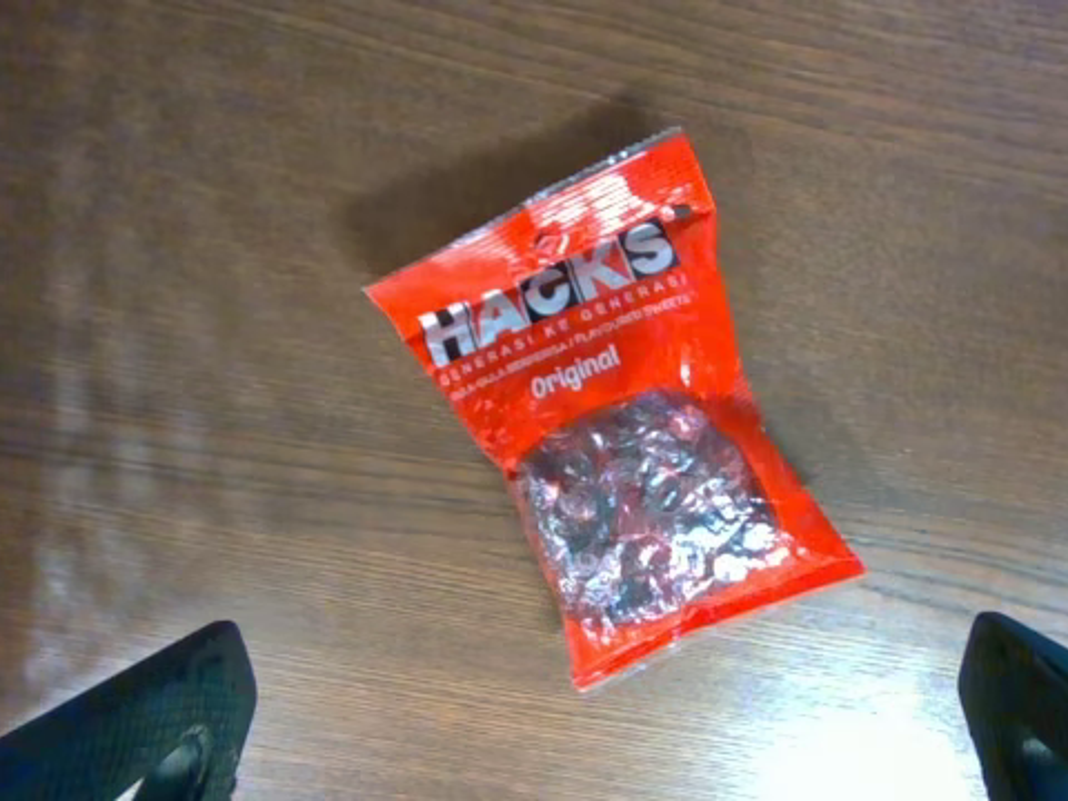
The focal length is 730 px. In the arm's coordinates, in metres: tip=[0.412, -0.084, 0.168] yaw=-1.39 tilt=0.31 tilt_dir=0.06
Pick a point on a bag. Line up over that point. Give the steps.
Bag: at (615, 495)
Where the gripper would land: (591, 442)
Offset right in the image ≈ 0.008 m
Offset up in the image ≈ -0.018 m
Image right, in the arm's axes = (cos(yaw), sin(yaw)) = (cos(-1.39), sin(-1.39)) = (0.180, -0.984)
Image up, in the arm's axes = (-sin(yaw), cos(yaw)) = (0.984, 0.180)
Move = offset right × image right + offset up × image up = 0.008 × (0.180, -0.984) + (-0.018) × (0.984, 0.180) = (-0.016, -0.011) m
New position = tip + move = (0.412, -0.084) + (-0.016, -0.011) = (0.396, -0.095) m
Length of the move = √((-0.016)² + (-0.011)²) = 0.019 m
Lined up to begin with (within 0.02 m)? 0.019 < 0.02, so yes
